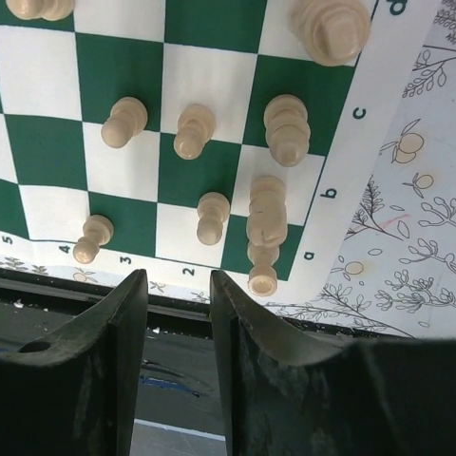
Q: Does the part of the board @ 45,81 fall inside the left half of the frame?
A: yes
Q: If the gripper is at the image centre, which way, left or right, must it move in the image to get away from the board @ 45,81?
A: right
